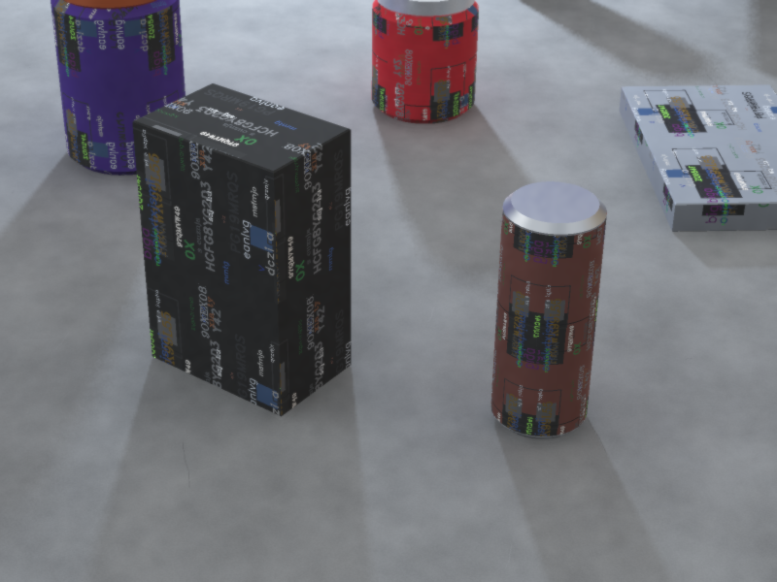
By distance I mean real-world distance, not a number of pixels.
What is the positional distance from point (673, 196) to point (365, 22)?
421mm

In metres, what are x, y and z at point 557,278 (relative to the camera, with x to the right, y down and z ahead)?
(0.085, -0.006, 0.760)

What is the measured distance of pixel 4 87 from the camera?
120.5cm

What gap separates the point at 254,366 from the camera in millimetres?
827

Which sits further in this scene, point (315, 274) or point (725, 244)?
point (725, 244)

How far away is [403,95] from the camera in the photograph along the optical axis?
114.1 cm

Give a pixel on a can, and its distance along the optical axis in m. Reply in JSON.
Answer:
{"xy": [547, 307], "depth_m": 0.770}

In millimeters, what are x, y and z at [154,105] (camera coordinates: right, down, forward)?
(-163, -130, 1053)

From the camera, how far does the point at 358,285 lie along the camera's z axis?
3.125 feet

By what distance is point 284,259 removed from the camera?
2.574 ft

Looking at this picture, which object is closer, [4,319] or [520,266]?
[520,266]

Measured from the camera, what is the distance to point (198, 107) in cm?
81.7

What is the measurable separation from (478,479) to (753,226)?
0.335 m

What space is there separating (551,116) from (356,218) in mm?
223

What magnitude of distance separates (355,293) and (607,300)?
157 millimetres

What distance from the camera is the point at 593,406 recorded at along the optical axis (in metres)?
0.844

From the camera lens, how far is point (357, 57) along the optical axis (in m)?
1.266

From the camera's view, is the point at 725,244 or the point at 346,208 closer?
the point at 346,208
